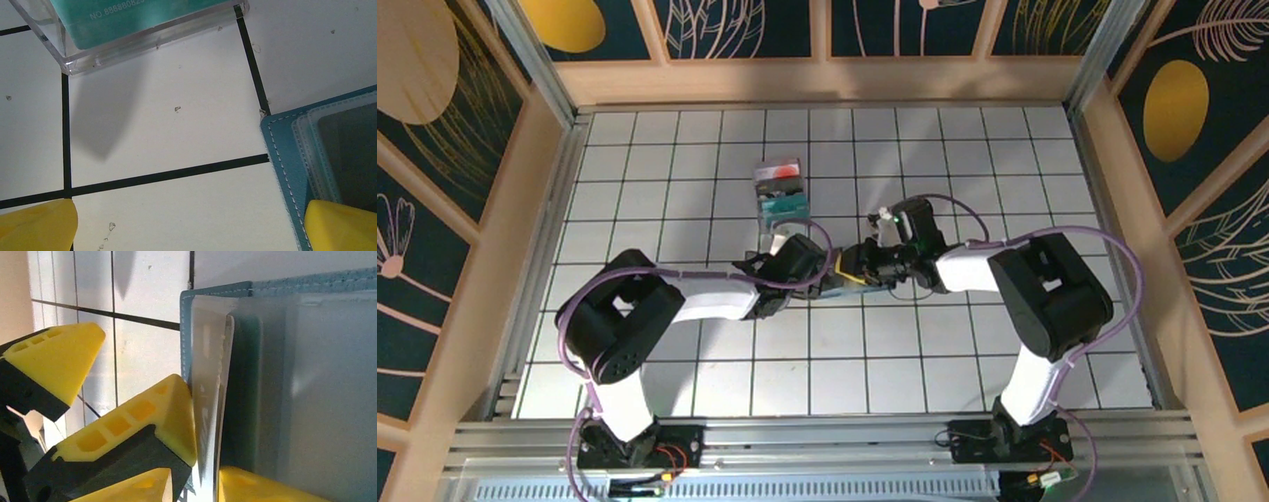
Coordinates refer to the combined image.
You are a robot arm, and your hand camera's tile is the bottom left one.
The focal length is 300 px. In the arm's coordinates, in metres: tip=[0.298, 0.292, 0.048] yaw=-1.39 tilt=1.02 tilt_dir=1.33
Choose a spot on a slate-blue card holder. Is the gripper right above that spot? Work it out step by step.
Slate-blue card holder: pixel (337, 377)
Spot straight below the gripper: (252, 461)
Offset right in the picture ~ 0.029 m
Offset up in the picture ~ 0.033 m
Picture right, in the arm's axes = (cos(yaw), sin(yaw)) = (cos(-1.39), sin(-1.39)) = (0.180, -0.984)
Picture up, in the arm's axes = (-sin(yaw), cos(yaw)) = (0.984, 0.180)
Move = offset right * picture right + offset up * picture up = 0.029 * (0.180, -0.984) + 0.033 * (0.984, 0.180) = (0.038, -0.023) m
Target = tip + move = (0.298, 0.292) + (0.038, -0.023) = (0.336, 0.269) m
Length of the move = sqrt(0.038**2 + (-0.023)**2) = 0.044 m
Lined up (within 0.02 m)? 0.044 >= 0.02, so no
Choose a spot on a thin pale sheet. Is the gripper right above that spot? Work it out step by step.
Thin pale sheet: pixel (210, 384)
Spot straight below the gripper: (252, 461)
Offset right in the picture ~ -0.014 m
Offset up in the picture ~ 0.027 m
Picture right, in the arm's axes = (cos(yaw), sin(yaw)) = (cos(-1.39), sin(-1.39)) = (0.180, -0.984)
Picture up, in the arm's axes = (-sin(yaw), cos(yaw)) = (0.984, 0.180)
Move = offset right * picture right + offset up * picture up = -0.014 * (0.180, -0.984) + 0.027 * (0.984, 0.180) = (0.024, 0.019) m
Target = tip + move = (0.298, 0.292) + (0.024, 0.019) = (0.322, 0.311) m
Length of the move = sqrt(0.024**2 + 0.019**2) = 0.031 m
Lined up (within 0.02 m)? 0.031 >= 0.02, so no
